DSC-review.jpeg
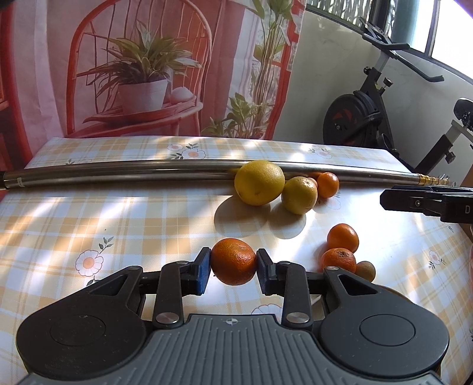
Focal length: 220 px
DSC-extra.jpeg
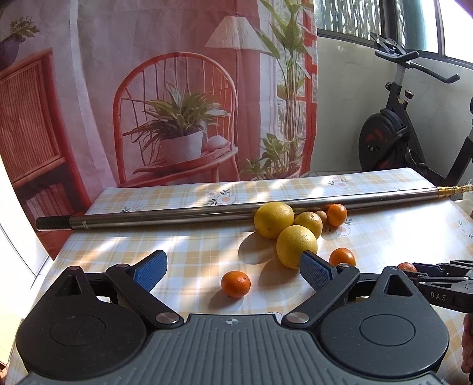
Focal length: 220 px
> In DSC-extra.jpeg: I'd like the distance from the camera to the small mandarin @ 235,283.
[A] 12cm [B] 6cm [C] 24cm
[C]
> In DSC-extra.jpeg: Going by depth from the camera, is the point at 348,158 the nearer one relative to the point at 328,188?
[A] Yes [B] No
[B]
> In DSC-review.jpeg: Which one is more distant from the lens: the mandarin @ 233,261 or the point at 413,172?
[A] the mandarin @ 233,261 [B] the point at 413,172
[B]
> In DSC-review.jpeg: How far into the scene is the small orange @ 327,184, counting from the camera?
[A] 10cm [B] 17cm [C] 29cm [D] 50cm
[C]
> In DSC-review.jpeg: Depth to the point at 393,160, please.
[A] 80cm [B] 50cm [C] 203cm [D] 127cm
[B]
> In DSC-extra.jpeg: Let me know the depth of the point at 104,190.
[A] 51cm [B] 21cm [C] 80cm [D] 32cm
[A]
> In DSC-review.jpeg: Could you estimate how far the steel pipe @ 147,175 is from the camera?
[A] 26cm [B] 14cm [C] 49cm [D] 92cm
[A]
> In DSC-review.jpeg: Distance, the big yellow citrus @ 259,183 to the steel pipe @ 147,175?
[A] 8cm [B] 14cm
[B]
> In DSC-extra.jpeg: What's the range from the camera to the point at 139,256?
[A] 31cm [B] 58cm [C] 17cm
[A]
